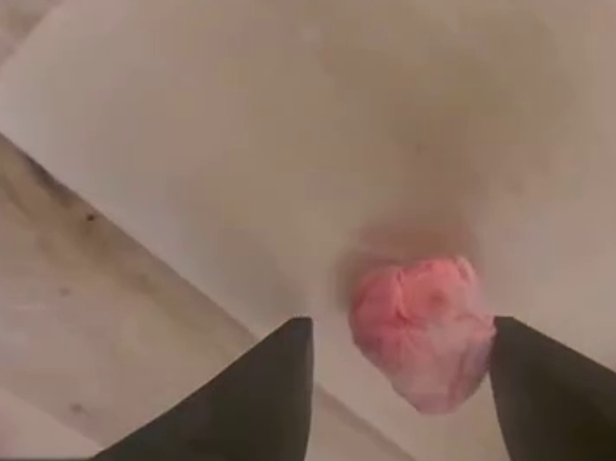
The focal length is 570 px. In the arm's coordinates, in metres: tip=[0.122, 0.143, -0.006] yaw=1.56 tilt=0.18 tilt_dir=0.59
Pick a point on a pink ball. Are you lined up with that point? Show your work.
Pink ball: at (423, 338)
Going straight down, the gripper lands at: (408, 324)
Gap right in the picture ≈ 0.003 m
Gap up in the picture ≈ -0.002 m
Picture right, in the arm's axes = (cos(yaw), sin(yaw)) = (cos(1.56), sin(1.56)) = (0.011, 1.000)
Picture up, in the arm's axes = (-sin(yaw), cos(yaw)) = (-1.000, 0.011)
Move = gap right × picture right + gap up × picture up = 0.003 × (0.011, 1.000) + (-0.002) × (-1.000, 0.011) = (0.002, 0.003) m
Goal = tip + move = (0.122, 0.143) + (0.002, 0.003) = (0.124, 0.146) m
Distance to move = √(0.002² + 0.003²) = 0.004 m
Lined up (within 0.02 m)? 0.004 < 0.02, so yes
